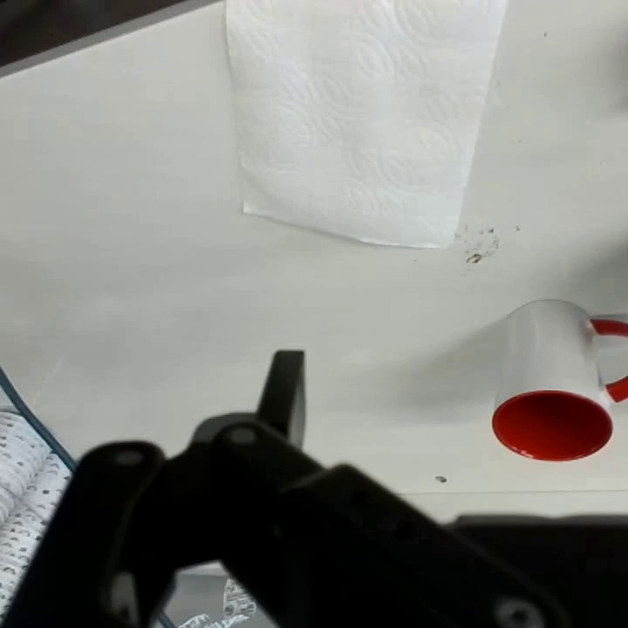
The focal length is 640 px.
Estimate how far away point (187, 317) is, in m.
0.645
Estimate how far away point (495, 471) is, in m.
0.733
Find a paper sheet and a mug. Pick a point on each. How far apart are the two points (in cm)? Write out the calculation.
Paper sheet: pixel (363, 123), depth ≈ 46.0 cm
Mug: pixel (546, 358), depth ≈ 48.8 cm
Offset in the image plane ≈ 22.1 cm
Depth offset = 48.8 − 46.0 = 2.8 cm
Distance = √(offset in the image plane² + depth offset²) = √(22.1² + 2.8²) = 22.3 cm
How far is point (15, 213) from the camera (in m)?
0.587
